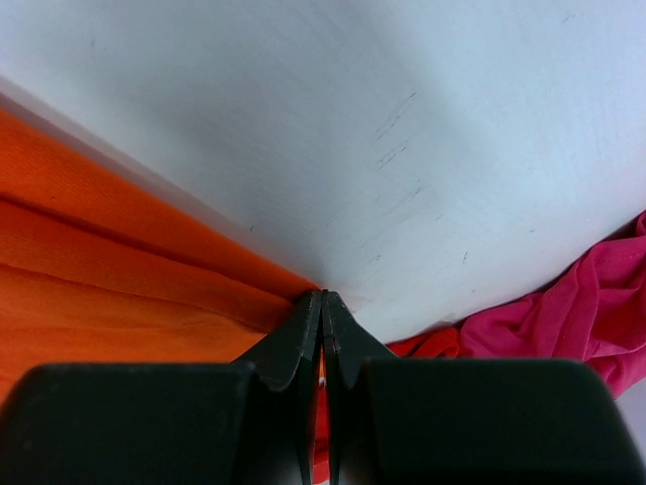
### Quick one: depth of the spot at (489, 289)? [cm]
I'd say 22.4 centimeters.

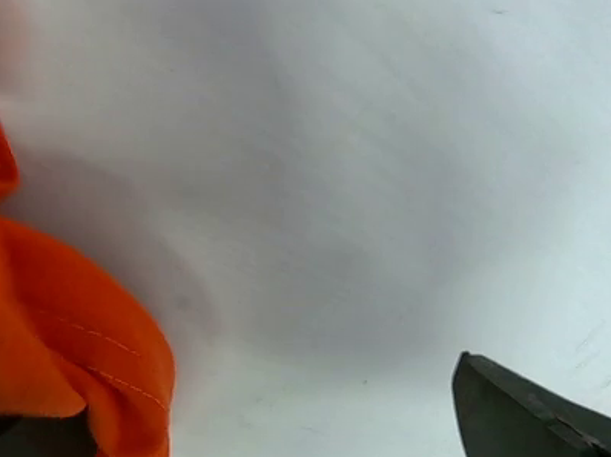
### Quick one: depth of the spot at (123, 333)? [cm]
I'd say 11.9 centimeters.

